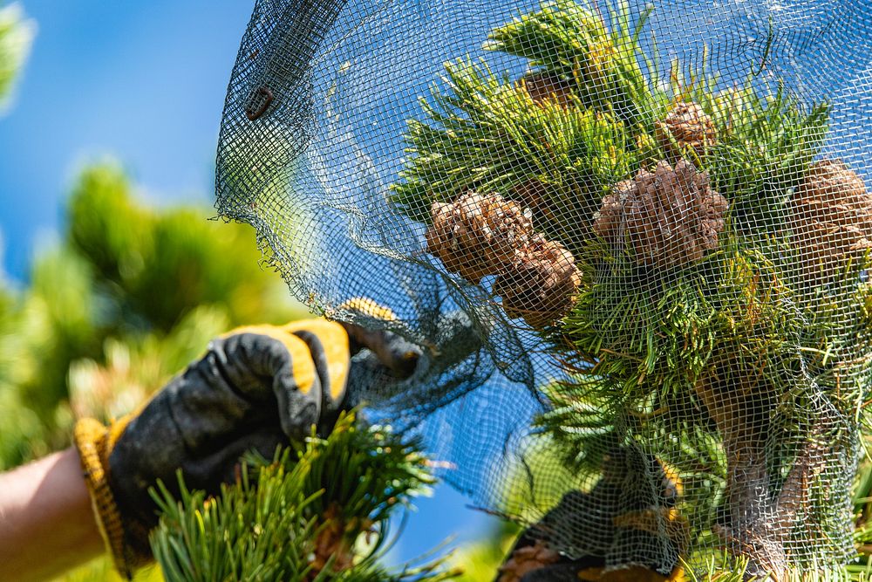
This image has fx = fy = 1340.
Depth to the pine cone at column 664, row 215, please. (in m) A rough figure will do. 0.64 meters.
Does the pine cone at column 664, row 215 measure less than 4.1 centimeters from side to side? No.
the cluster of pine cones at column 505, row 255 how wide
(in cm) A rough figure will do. 4 centimeters.
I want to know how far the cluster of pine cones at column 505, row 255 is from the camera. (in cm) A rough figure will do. 66 centimeters.
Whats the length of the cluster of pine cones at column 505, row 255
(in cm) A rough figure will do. 8 centimeters.
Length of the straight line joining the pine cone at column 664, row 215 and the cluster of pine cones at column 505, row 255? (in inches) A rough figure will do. 3 inches.
